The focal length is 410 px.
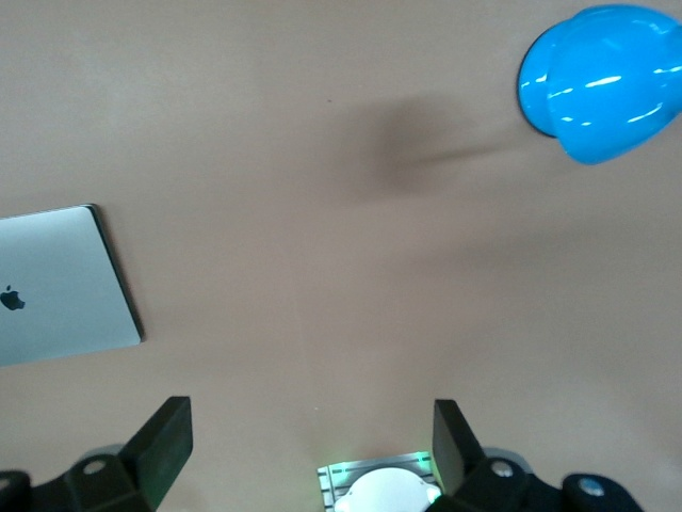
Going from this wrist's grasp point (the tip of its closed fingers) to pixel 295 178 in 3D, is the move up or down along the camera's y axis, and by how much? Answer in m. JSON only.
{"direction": "up", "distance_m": 0.165}

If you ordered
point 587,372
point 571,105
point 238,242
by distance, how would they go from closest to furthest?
point 571,105 < point 238,242 < point 587,372

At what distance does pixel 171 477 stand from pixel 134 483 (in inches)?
0.96

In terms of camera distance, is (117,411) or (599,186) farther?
(117,411)

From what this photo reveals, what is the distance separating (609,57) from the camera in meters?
0.29

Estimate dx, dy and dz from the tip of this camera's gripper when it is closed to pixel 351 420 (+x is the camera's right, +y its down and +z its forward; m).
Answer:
(0.023, 0.209, 0.515)

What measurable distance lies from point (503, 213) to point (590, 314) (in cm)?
22.7

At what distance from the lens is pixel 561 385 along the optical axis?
68.0 centimetres

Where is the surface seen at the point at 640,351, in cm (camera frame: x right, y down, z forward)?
(48.5, 15.3, 66.6)

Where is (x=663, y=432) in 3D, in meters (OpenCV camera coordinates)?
(0.565, 0.309, 0.723)

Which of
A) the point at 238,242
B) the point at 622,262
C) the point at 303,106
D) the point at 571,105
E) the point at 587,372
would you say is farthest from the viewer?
the point at 587,372

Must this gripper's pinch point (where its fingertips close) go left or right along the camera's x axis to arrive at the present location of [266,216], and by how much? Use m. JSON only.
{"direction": "left", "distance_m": 0.094}

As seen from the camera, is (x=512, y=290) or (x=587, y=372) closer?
(x=512, y=290)

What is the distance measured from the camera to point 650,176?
1.884 feet

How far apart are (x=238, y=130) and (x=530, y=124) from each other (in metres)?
0.38

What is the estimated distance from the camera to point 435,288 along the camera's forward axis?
611mm

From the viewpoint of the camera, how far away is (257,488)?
71.3 cm

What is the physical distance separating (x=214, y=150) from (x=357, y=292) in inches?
10.89

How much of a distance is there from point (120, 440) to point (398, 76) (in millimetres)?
696

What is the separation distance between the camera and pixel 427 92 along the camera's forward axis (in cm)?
52.4

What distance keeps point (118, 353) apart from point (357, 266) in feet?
1.26

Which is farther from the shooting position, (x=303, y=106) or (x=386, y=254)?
(x=386, y=254)

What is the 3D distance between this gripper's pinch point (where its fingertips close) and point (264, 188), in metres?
0.43

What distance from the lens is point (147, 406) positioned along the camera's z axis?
2.129 ft

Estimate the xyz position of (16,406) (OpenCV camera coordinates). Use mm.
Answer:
(-509, 232, 636)

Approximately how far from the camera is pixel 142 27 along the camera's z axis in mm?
484

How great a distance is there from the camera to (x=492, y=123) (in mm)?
541
